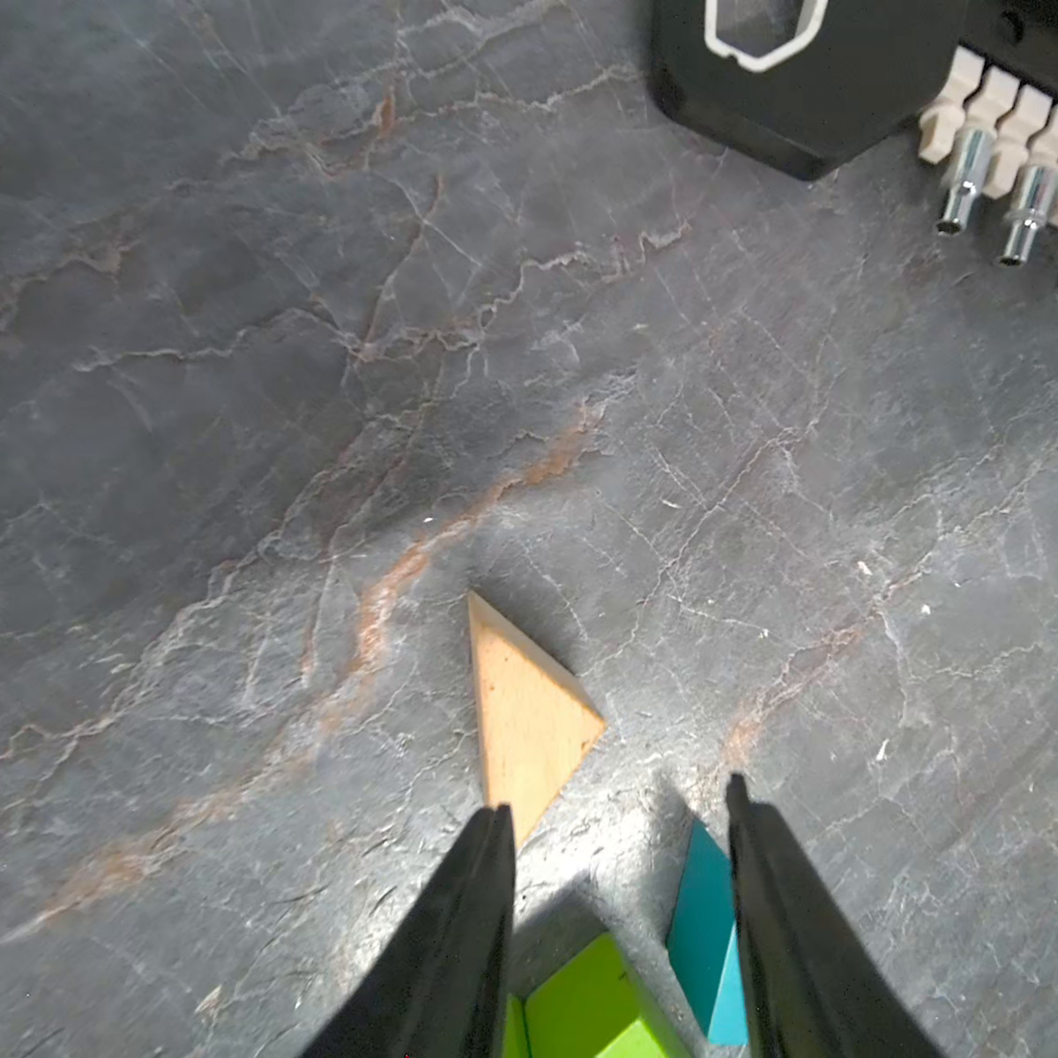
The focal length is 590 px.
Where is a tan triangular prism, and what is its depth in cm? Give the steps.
Pixel: (539, 721)
Opposite edges: (480, 720), (593, 709)
Apparent span = sqrt((593 - 480)^2 + (720 - 709)^2) = 114 px
True span ≈ 2.6 cm
Depth = focal length * true span / apparent span = 590 * 2.6 / 114 = 13.5 cm
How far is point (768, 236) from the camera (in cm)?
17.7
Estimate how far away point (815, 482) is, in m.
0.187
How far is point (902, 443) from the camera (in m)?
0.196
